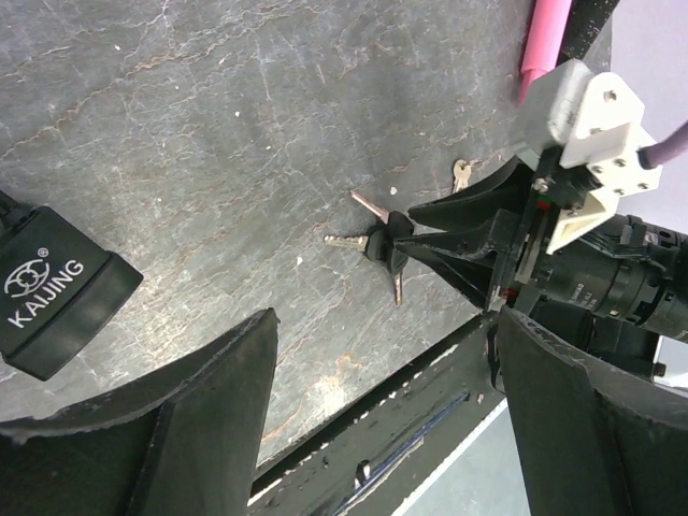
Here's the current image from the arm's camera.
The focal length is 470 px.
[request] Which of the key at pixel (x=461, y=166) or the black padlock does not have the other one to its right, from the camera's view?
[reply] the key
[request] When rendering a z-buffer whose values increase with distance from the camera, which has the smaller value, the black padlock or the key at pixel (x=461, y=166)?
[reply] the black padlock
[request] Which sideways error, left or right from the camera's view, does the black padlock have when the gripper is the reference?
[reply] left
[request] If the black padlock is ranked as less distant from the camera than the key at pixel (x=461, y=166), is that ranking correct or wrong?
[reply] correct
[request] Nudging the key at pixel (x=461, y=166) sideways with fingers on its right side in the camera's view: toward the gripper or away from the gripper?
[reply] toward the gripper
